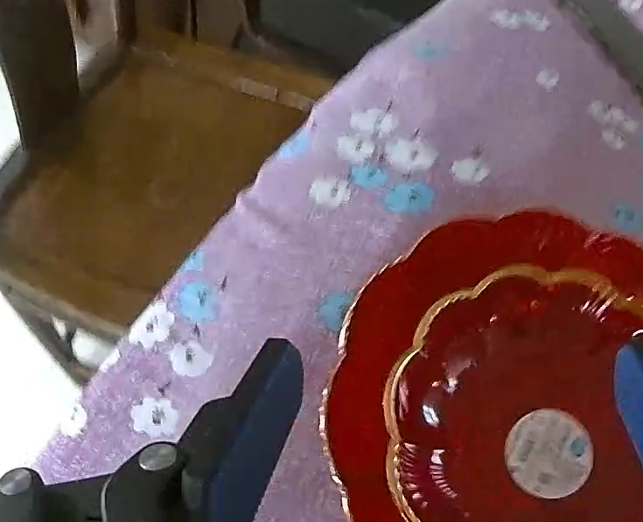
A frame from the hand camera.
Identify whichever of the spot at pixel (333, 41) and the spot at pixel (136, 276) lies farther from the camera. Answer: spot at pixel (333, 41)
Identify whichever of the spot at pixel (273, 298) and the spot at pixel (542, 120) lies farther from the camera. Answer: spot at pixel (542, 120)
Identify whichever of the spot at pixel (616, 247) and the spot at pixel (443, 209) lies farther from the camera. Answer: spot at pixel (443, 209)
